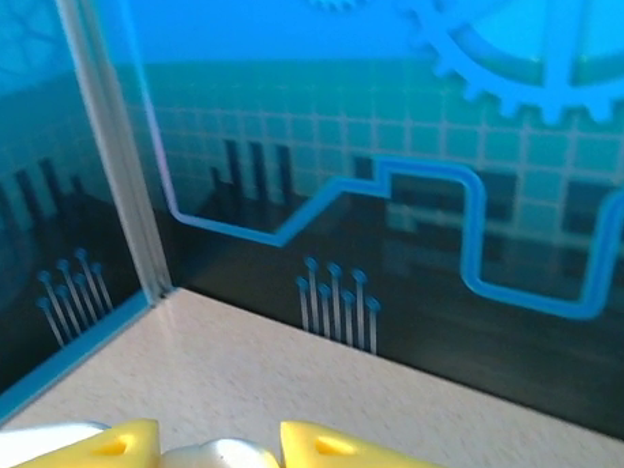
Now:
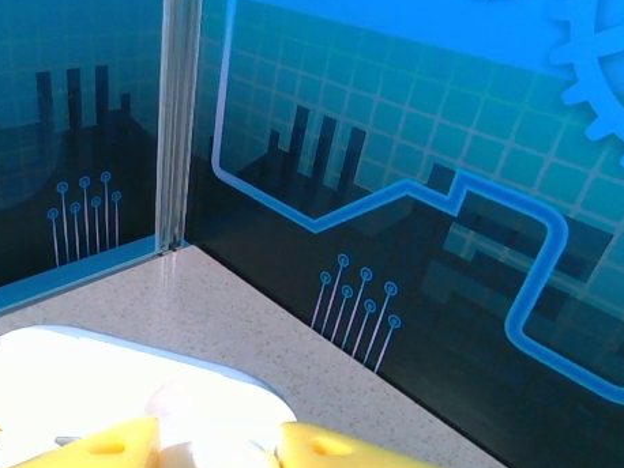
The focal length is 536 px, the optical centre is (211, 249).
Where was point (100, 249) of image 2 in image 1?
[97, 319]
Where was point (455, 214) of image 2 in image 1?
[387, 195]
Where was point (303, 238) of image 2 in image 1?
[271, 254]
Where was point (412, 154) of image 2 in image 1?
[333, 154]
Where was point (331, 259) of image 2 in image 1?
[301, 265]
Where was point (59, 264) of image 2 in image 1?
[63, 345]
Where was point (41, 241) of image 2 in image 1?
[41, 330]
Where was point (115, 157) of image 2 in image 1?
[83, 233]
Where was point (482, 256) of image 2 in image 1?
[423, 224]
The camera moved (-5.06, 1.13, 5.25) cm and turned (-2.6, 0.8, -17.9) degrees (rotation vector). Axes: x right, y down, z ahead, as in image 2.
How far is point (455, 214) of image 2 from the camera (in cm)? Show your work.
In image 1: (387, 195)
Lens distortion: small
Corrected for the turn = (387, 195) rotated by (2.6, -0.8, 17.9) degrees = (391, 227)
Shift in x = 391 − 455 = -64 px
Pixels from centre = 391 − 211 = 180 px
Depth = (focal length × move right − pixels from centre × move ahead) ÷ shift = (536 × (-5.06) − 180 × 5.25) ÷ (-64) = (-2712.16 − 945) ÷ (-64) = -3657.16 ÷ (-64) = 57.1 cm
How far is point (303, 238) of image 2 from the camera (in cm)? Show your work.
In image 1: (271, 254)
Lens distortion: small
Corrected for the turn = (271, 254) rotated by (2.6, -0.8, 17.9) degrees = (263, 247)
Shift in x = 263 − 303 = -40 px
Pixels from centre = 263 − 211 = 52 px
Depth = (focal length × move right − pixels from centre × move ahead) ÷ shift = (536 × (-5.06) − 52 × 5.25) ÷ (-40) = (-2712.16 − 273) ÷ (-40) = -2985.16 ÷ (-40) = 74.6 cm
